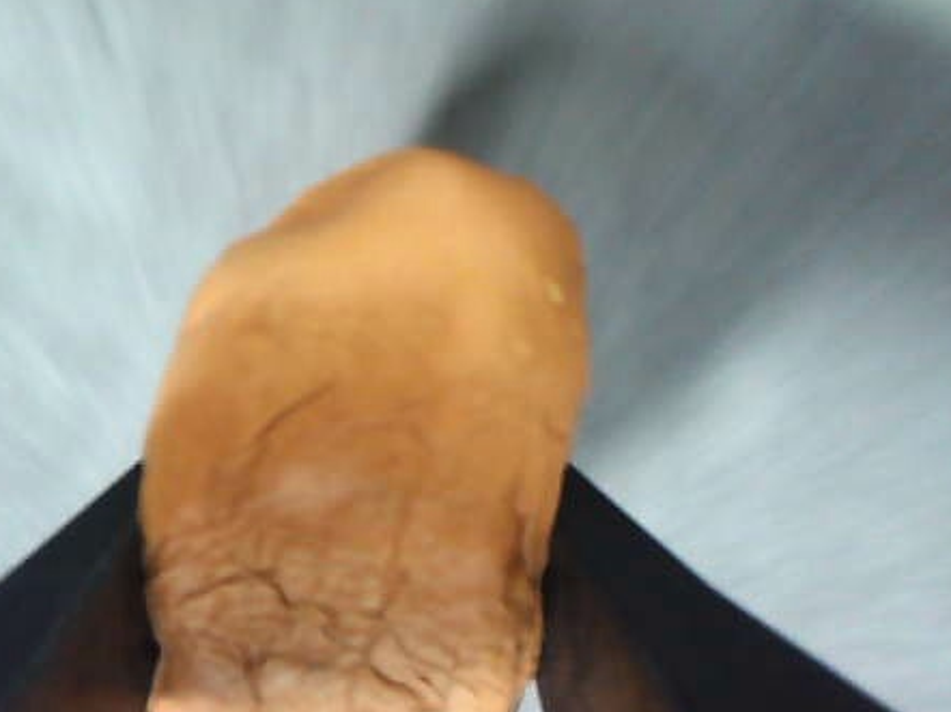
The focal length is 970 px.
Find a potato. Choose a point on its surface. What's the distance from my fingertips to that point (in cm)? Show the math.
Where the fingertips would meet: at (343, 478), depth ≈ 12.3 cm
Potato: at (362, 463), depth ≈ 9.0 cm
Forward = object depth - fingertip depth = 9.0 - 12.3 = -3.3 cm
Right of the fingertips ≈ 0.1 cm
Down from the fingertips ≈ -1.0 cm
Total distance = √(forward² + right² + down²) = √((-3.3)² + 0.1² + (-1.0)²) = 3.4 cm
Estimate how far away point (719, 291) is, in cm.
15.5
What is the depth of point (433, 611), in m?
0.086
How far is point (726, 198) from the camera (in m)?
0.150
